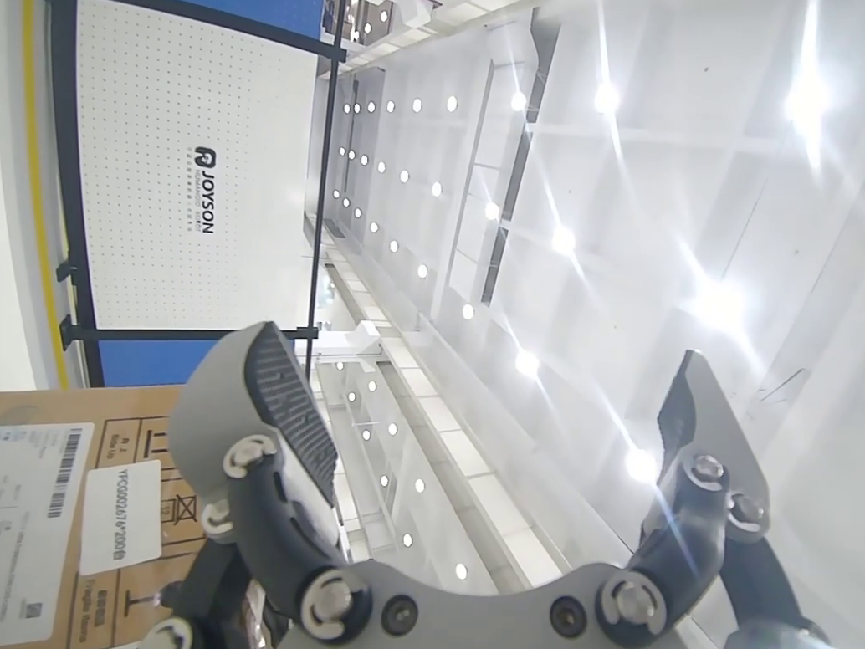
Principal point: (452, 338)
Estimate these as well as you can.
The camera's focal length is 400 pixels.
### Determine the vector, in inches, from the camera's origin to the white label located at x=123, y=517, with components along x right, y down, z forward.
(-6.4, 3.2, 6.7)

